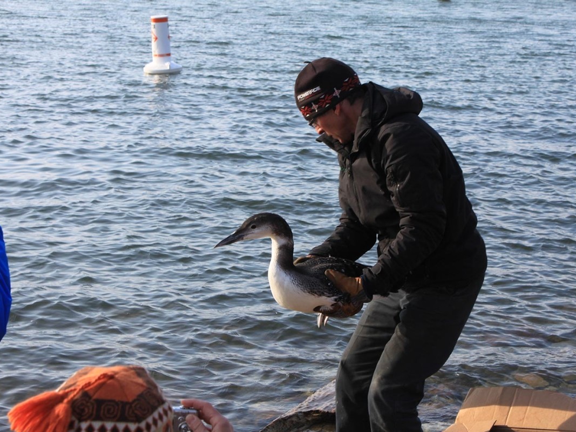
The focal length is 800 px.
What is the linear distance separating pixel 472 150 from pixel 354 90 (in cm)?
1072

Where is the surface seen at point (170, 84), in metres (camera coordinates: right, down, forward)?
(-2.84, -3.19, 19.41)

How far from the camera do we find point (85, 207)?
10.9 m

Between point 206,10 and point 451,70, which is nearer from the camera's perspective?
point 451,70

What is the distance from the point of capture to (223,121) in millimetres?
15862

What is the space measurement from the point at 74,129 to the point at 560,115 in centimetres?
1014

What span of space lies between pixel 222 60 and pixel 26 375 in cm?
1694

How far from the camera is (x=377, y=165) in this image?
3.96 metres

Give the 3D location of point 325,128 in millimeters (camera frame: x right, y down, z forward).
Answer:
(193, -455, 4138)

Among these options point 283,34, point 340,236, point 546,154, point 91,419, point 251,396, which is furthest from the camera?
point 283,34

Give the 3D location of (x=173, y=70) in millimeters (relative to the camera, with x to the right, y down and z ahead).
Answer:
(-2932, -3711, 20415)

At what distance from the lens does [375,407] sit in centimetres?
414

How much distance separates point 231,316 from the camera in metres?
8.03

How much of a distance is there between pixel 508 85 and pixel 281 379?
1542cm

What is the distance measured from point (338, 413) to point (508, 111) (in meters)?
14.0

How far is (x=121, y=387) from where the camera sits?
2.11m

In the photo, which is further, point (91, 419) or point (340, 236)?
point (340, 236)

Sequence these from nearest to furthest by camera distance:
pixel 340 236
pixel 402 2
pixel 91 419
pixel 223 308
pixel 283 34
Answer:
pixel 91 419 → pixel 340 236 → pixel 223 308 → pixel 283 34 → pixel 402 2

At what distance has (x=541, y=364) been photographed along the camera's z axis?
7047mm

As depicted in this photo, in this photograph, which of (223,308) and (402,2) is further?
(402,2)

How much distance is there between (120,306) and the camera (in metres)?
8.10

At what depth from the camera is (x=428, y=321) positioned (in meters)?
4.12

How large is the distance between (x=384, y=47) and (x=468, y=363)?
20.0 m
